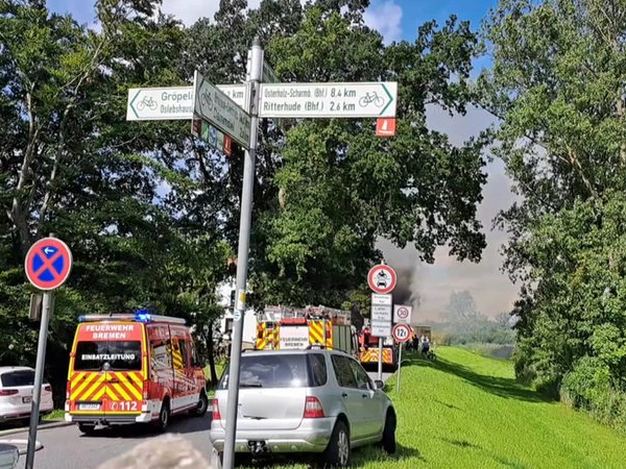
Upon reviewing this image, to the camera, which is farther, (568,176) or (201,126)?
(568,176)

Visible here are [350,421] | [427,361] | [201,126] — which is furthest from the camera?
[427,361]

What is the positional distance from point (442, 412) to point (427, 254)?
59.8 ft

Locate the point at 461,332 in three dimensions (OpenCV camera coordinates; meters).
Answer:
(15.18, 10.09, 76.37)

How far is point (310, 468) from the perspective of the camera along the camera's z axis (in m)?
10.1

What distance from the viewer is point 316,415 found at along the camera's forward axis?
10166mm

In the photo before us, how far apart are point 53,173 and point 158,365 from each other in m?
13.1

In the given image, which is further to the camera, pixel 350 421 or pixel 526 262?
pixel 526 262

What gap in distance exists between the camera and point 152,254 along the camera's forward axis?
26846mm

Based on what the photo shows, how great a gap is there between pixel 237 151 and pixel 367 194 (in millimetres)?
6190

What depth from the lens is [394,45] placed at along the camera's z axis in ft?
113

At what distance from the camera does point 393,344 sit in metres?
39.8

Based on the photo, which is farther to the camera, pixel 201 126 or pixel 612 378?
pixel 612 378

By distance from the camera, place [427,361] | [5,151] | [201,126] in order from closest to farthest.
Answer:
[201,126], [5,151], [427,361]

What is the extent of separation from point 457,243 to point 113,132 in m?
18.0

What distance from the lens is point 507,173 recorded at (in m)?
34.6

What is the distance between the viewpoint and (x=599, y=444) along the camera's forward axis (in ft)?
66.5

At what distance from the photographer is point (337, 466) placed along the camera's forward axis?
1033 centimetres

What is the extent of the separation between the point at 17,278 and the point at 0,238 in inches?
81.4

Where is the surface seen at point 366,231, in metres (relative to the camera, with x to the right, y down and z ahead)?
(2.49, -0.12, 34.50)

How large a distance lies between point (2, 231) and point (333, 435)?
1734 cm

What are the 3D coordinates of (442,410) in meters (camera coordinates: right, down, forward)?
(3.26, 4.42, 18.73)

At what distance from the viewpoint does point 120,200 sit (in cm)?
2681
